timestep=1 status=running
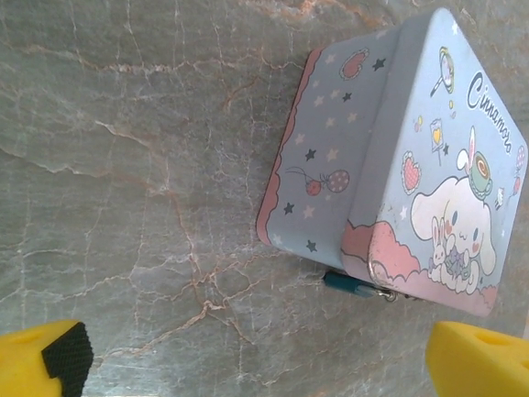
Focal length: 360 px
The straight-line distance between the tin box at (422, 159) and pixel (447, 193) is 3.3cm.
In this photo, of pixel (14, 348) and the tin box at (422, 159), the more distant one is the tin box at (422, 159).
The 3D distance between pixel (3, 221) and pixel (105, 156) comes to 4.3cm.
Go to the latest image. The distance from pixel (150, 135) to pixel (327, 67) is 10.6cm.
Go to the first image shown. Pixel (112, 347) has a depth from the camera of 15.5cm.
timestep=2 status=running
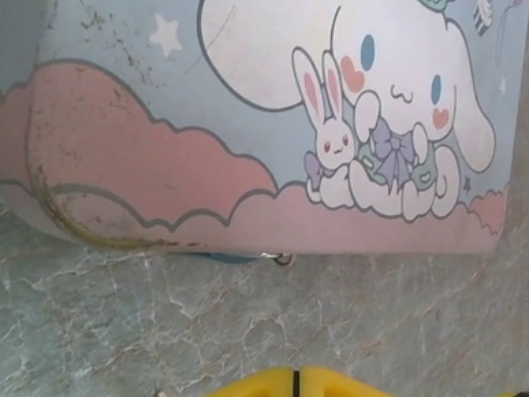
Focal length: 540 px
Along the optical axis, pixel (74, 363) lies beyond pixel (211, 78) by 6.9cm.
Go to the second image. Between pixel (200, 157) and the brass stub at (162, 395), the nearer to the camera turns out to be pixel (200, 157).
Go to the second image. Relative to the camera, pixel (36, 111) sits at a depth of 7.0cm.
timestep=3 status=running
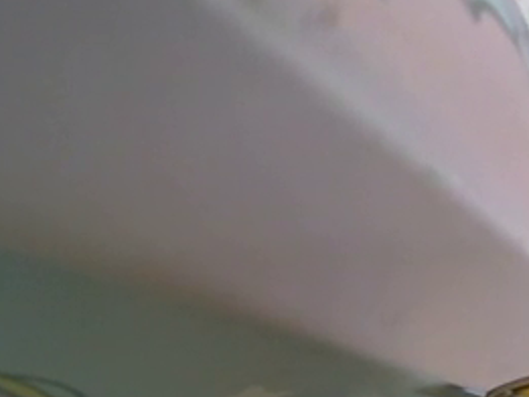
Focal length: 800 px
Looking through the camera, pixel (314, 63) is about 3.7cm away.
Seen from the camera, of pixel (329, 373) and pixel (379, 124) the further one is pixel (329, 373).
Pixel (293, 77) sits 3.6cm from the camera.
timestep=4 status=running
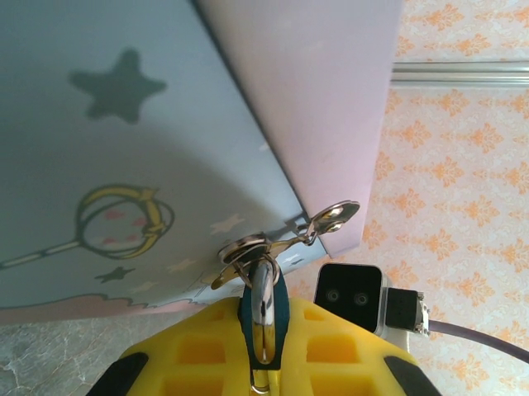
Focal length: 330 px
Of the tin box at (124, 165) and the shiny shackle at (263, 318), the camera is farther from the shiny shackle.
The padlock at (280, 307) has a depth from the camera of 7.7cm.
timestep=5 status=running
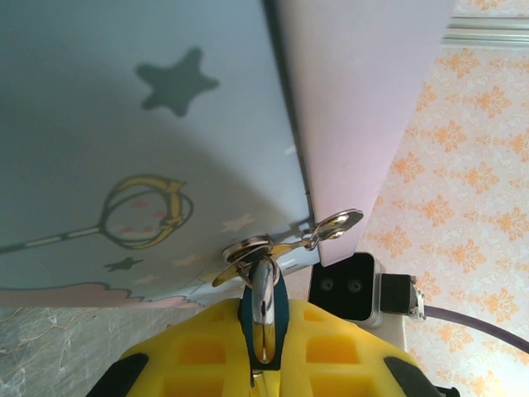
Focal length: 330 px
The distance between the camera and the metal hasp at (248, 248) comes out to 7.8cm.
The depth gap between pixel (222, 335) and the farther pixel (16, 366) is 7.3cm.
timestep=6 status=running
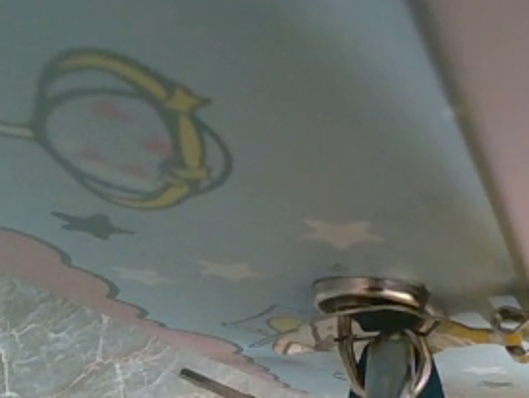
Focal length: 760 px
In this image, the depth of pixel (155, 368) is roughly 19.2cm.
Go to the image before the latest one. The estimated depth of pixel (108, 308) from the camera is 19.6cm.
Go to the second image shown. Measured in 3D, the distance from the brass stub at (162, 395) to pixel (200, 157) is 12.0cm.
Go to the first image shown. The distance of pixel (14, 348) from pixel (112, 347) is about 9.1cm.
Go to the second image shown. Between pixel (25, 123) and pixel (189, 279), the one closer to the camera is pixel (25, 123).
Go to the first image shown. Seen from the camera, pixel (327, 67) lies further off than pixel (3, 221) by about 7.6cm.
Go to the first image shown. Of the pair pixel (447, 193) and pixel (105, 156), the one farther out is pixel (447, 193).
